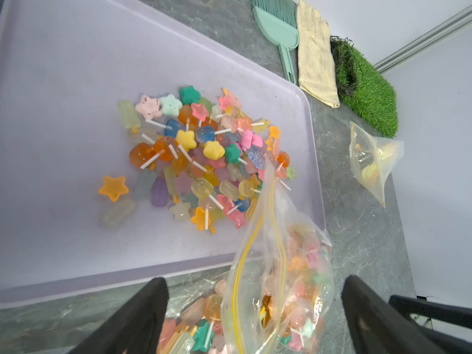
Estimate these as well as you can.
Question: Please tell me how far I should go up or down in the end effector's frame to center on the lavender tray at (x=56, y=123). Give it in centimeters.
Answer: 5.0 centimeters up

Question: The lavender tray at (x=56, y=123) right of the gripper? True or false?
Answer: false

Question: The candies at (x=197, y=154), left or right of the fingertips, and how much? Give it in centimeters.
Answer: 5.6 centimeters left

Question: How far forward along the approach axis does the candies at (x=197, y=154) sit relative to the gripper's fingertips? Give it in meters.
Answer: approximately 0.137 meters

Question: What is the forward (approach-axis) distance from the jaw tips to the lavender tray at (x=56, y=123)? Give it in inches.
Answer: approximately 4.0 inches

